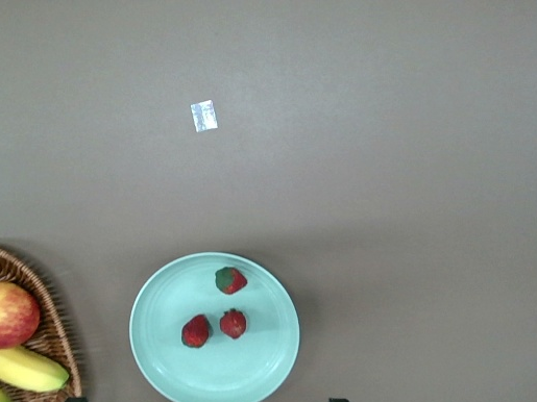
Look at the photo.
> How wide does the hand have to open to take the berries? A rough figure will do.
0.04 m.
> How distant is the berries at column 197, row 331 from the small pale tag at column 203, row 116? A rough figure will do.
0.24 m.
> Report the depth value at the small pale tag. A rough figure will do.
0.44 m.
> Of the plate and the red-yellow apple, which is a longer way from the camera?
The plate.
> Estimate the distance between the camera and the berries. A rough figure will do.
0.46 m.
